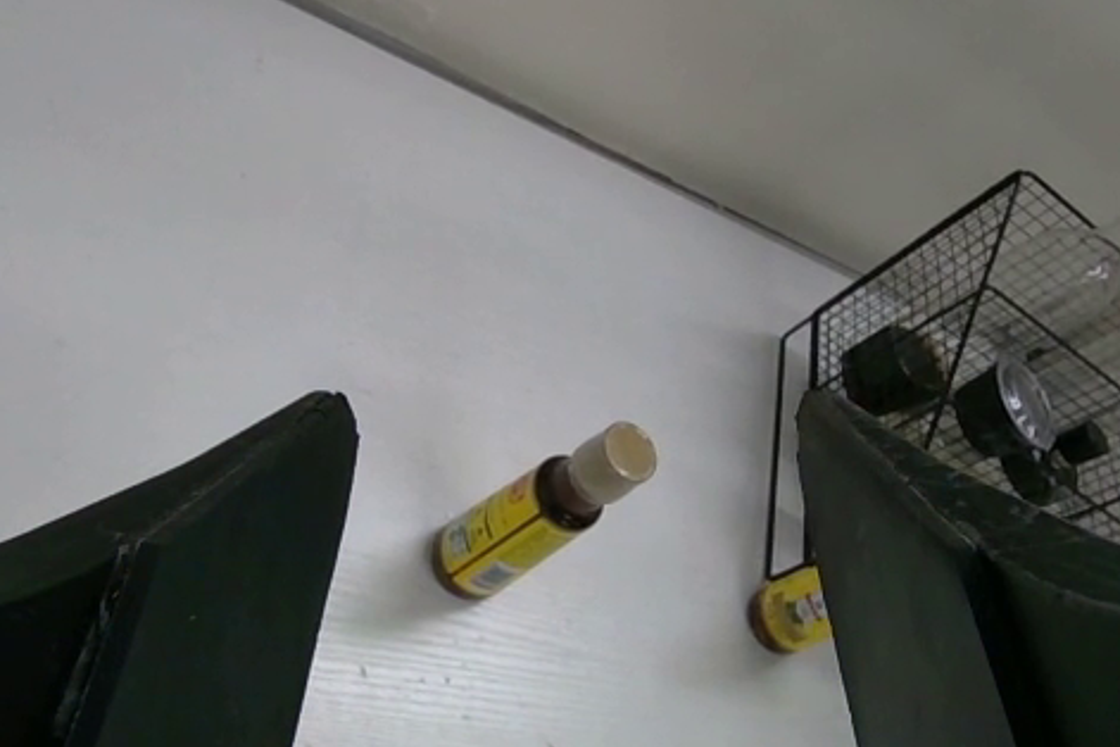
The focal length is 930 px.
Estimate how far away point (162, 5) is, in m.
0.556
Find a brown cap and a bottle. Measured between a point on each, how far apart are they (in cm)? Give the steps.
Brown cap: pixel (612, 462), depth ≈ 38.6 cm
Bottle: pixel (543, 510), depth ≈ 41.4 cm
Gap across the image ≈ 4.0 cm
Depth gap = 41.4 - 38.6 = 2.8 cm
Distance = √(gap across the image² + depth gap²) = √(4.0² + 2.8²) = 4.9 cm
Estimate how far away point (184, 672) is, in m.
0.090
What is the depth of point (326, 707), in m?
0.415
